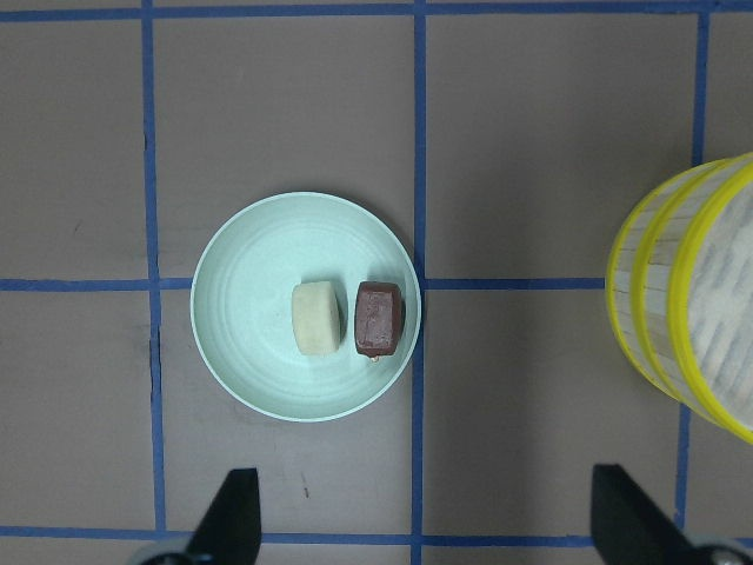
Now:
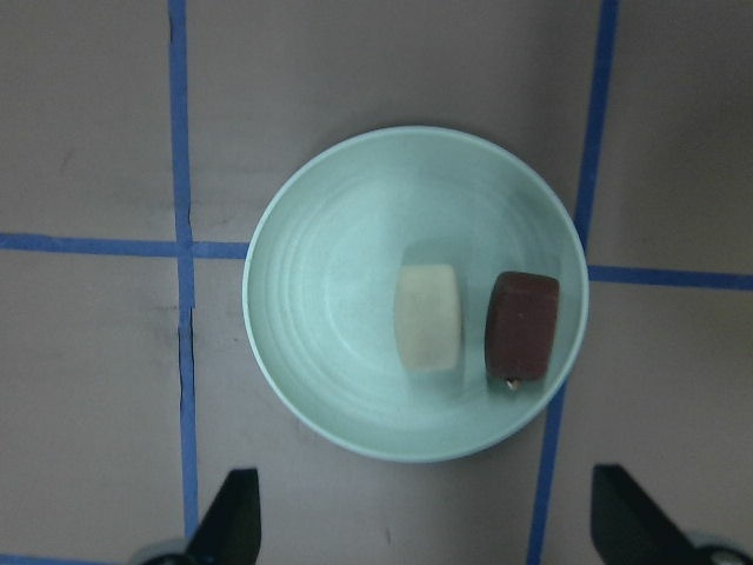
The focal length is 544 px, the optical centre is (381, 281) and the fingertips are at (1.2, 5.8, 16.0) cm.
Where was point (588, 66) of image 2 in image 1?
[412, 147]
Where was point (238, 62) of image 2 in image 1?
[188, 159]
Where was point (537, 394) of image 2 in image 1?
[396, 367]
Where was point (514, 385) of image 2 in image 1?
[376, 360]
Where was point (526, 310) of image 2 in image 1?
[376, 306]
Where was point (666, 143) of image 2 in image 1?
[468, 194]
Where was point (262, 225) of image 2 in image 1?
[201, 263]
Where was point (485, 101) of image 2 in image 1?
[348, 172]
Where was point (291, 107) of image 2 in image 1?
[222, 185]
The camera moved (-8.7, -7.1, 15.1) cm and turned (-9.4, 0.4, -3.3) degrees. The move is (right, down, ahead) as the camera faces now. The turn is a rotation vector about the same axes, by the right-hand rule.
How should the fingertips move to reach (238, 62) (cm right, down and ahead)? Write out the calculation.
Match in image 1: (188, 159)
Lens distortion: small
Corrected for the turn = (188, 159) rotated by (9.4, -0.4, 3.3) degrees = (183, 48)
Disparity in x = 183 - 238 = -55 px
Pixels from centre = 183 - 381 = -198 px
Depth = (focal length * move right - pixels from centre * move ahead) / disparity = (544 * (-8.7) - (-198) * 15.1) / (-55) = (-4732.8 - (-2989.8)) / (-55) = -1743 / (-55) = 31.7 cm
Right of the camera = (x - centre x) * depth / focal length = (238 - 381) * 31.7 / 544 = -8.3 cm
Down from the camera = (y - centre y) * depth / focal length = (62 - 281) * 31.7 / 544 = -12.8 cm
Offset = (right, down, depth) - fingertips = (-8.3, -12.8, 31.7) - (1.2, 5.8, 16.0) = (-9.5, -18.6, 15.7) cm
Would closing now pinch that exact spot? no
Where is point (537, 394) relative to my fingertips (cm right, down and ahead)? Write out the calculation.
Match in image 1: (396, 367)
Lens distortion: small
Corrected for the turn = (396, 367) rotated by (9.4, -0.4, 3.3) degrees = (390, 278)
Disparity in x = 390 - 537 = -147 px
Pixels from centre = 390 - 381 = 9 px
Depth = (focal length * move right - pixels from centre * move ahead) / disparity = (544 * (-8.7) - 9 * 15.1) / (-147) = (-4732.8 - 135.9) / (-147) = -4868.7 / (-147) = 33.1 cm
Right of the camera = (x - centre x) * depth / focal length = (537 - 381) * 33.1 / 544 = 9.5 cm
Down from the camera = (y - centre y) * depth / focal length = (394 - 281) * 33.1 / 544 = 6.9 cm
Offset = (right, down, depth) - fingertips = (9.5, 6.9, 33.1) - (1.2, 5.8, 16.0) = (8.3, 1.1, 17.1) cm
Would closing now pinch that exact spot? no
